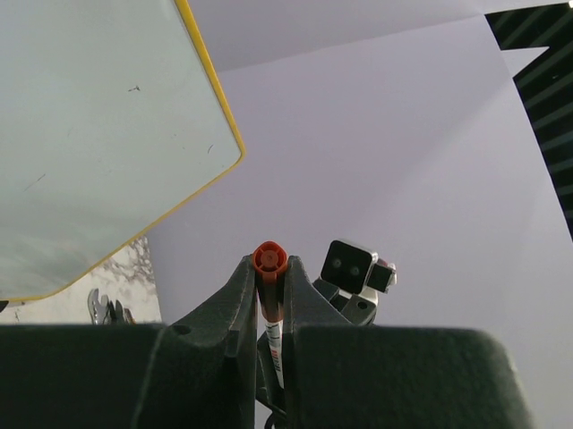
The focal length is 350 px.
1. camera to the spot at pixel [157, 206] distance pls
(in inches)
The spot at pixel [157, 206] sits about 14.7 inches away.
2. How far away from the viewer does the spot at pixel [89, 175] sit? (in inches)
That's 10.0 inches.
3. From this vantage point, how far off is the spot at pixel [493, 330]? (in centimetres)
It's about 78.7 centimetres away.
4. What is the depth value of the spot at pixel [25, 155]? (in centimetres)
Around 19.9 centimetres.
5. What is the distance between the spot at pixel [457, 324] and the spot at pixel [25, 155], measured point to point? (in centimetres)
My estimate is 84.0 centimetres.
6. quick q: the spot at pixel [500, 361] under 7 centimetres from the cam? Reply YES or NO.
YES
